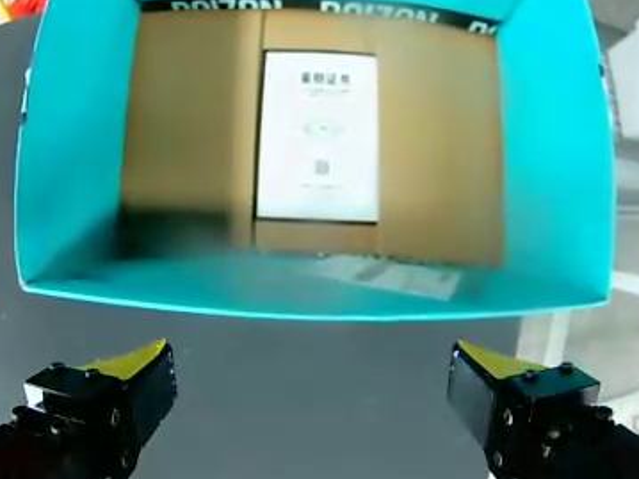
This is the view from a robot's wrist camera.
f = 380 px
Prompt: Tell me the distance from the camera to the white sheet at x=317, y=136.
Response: About 347mm.

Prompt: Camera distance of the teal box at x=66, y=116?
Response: About 236mm.

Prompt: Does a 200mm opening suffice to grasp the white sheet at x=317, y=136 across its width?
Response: Yes.

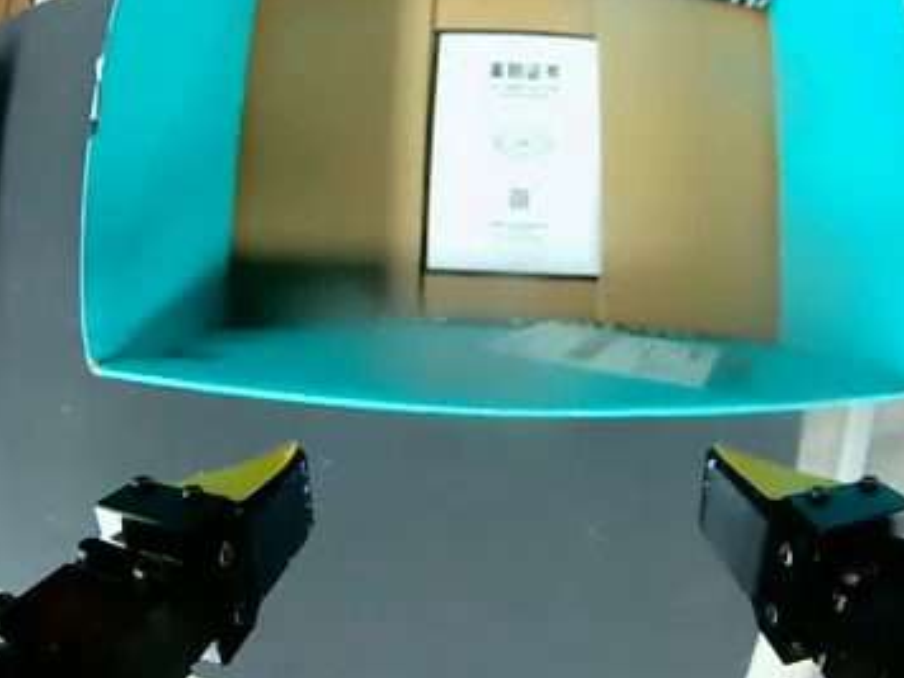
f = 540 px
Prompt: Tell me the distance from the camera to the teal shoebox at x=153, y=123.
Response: About 234mm.

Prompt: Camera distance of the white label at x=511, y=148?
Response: About 347mm.

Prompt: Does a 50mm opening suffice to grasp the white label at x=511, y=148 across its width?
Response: No.

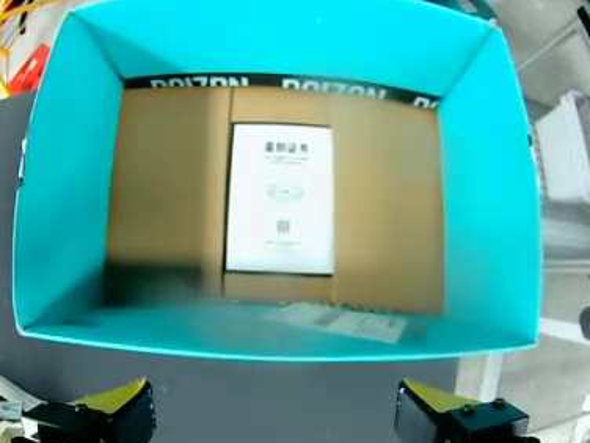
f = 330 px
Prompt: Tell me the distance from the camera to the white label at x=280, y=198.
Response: About 347mm.

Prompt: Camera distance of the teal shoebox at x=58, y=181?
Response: About 236mm.

